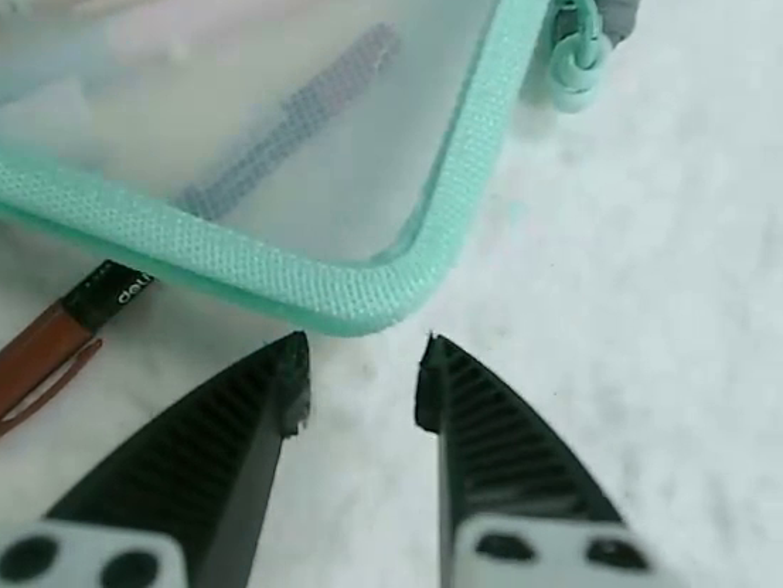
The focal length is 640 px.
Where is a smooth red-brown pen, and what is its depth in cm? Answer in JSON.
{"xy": [12, 367], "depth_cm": 14.6}
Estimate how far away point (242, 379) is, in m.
0.119
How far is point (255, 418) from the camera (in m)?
0.108
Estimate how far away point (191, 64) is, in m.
0.167
